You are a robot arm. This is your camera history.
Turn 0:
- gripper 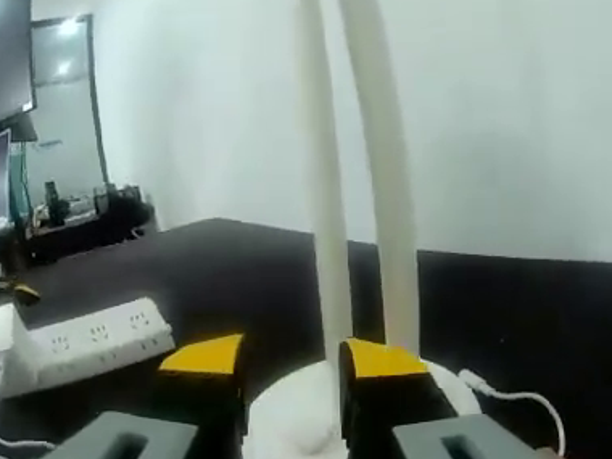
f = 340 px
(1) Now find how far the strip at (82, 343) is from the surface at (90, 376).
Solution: 3.2 centimeters
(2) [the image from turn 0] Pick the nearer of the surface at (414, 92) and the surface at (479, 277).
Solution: the surface at (479, 277)
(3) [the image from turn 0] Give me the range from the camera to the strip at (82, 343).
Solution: 26.2 centimeters
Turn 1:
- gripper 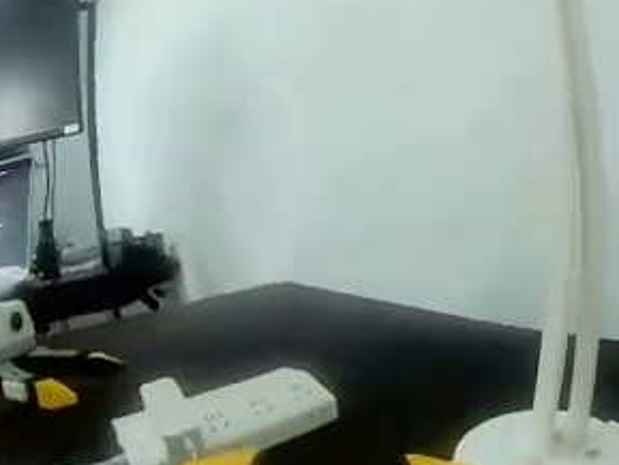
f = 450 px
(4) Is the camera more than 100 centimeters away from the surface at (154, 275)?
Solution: yep
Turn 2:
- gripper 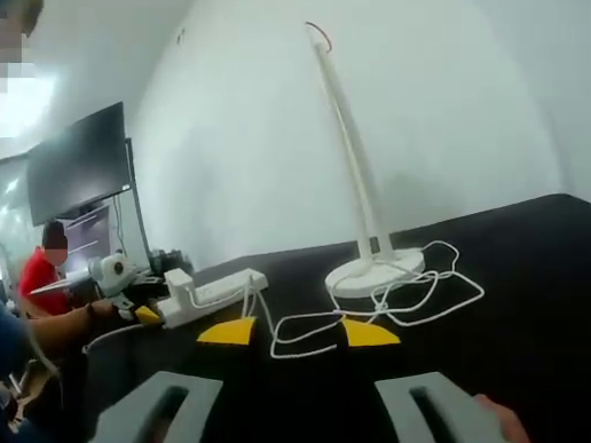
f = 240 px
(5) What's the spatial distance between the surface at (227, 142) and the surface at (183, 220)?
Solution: 74.4 centimeters
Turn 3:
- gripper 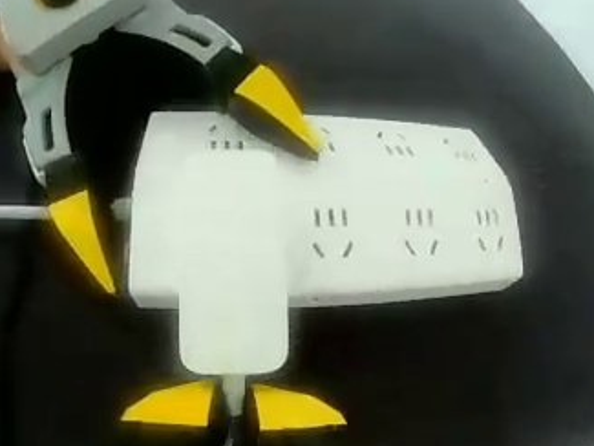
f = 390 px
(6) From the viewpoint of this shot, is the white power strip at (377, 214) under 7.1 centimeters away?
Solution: nope
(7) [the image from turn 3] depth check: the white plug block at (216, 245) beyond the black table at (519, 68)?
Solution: nope
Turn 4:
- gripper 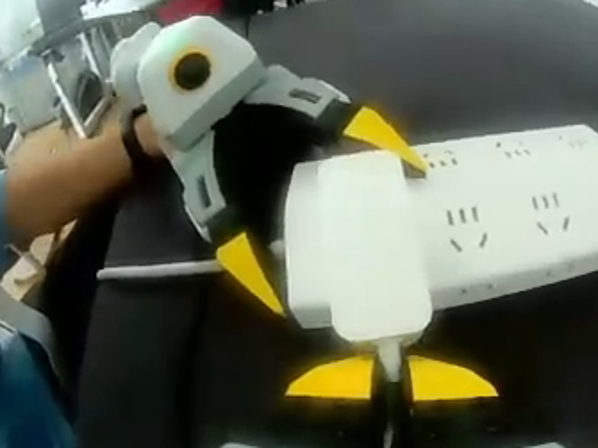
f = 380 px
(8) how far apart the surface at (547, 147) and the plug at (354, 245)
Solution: 14.2 centimeters
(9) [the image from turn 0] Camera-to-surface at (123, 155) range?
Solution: 176.8 centimeters
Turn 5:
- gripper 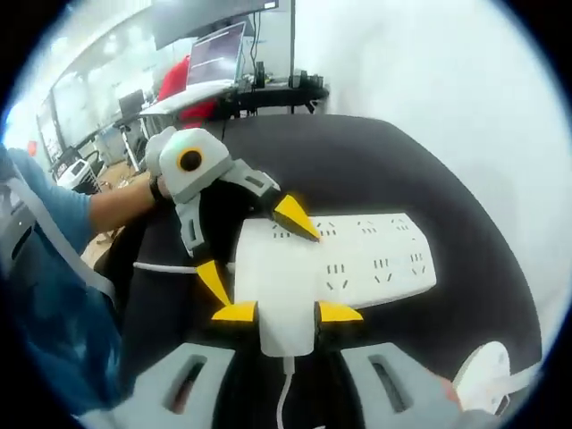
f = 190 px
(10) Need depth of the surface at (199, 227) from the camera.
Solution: 17.4 centimeters
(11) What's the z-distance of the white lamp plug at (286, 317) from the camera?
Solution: 11.9 centimeters
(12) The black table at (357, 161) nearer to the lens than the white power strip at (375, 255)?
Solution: nope
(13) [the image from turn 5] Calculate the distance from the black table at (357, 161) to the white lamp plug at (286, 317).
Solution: 32.4 centimeters
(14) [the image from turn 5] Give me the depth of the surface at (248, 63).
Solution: 172.7 centimeters
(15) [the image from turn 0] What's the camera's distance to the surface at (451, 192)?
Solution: 41.7 centimeters
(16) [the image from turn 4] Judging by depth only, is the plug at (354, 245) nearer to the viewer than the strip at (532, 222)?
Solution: yep
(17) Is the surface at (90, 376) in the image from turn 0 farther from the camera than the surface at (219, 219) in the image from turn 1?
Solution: nope
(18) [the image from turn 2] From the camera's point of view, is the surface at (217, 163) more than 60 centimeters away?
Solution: yep
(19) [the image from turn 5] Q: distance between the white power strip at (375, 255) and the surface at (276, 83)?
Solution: 151.7 centimeters
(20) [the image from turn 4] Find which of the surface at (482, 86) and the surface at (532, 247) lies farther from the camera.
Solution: the surface at (482, 86)
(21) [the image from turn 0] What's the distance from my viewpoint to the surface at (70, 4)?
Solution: 180.7 centimeters
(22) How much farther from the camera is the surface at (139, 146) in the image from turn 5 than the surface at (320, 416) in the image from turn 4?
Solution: 192.7 centimeters
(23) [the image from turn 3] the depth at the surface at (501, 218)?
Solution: 18.9 centimeters
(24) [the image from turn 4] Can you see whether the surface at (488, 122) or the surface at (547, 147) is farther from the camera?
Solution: the surface at (488, 122)
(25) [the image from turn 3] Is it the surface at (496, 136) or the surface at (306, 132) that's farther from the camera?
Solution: the surface at (496, 136)
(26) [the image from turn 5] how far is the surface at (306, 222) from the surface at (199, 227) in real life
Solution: 10.4 centimeters
